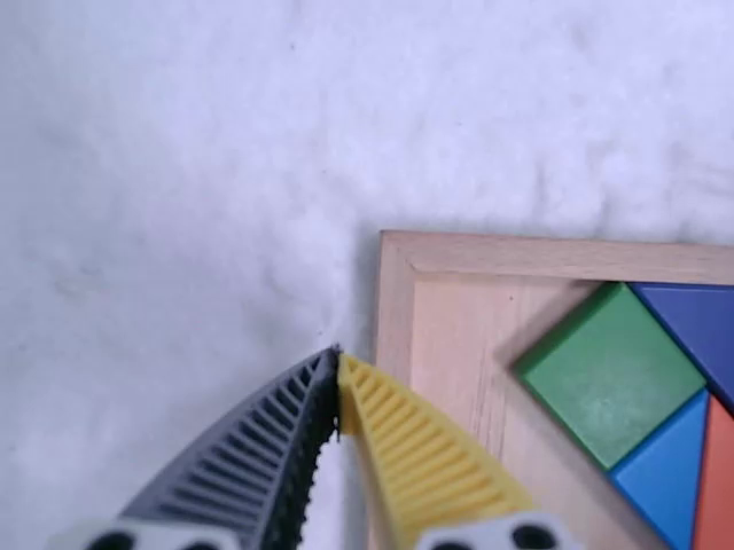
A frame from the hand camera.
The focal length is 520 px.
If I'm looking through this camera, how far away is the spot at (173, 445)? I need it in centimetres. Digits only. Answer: 12.7
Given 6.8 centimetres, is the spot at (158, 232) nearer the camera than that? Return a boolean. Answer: false
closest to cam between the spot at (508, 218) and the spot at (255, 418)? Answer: spot at (255, 418)
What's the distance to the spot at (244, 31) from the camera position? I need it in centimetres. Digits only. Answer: 11.6
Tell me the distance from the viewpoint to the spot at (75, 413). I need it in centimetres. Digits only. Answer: 12.5
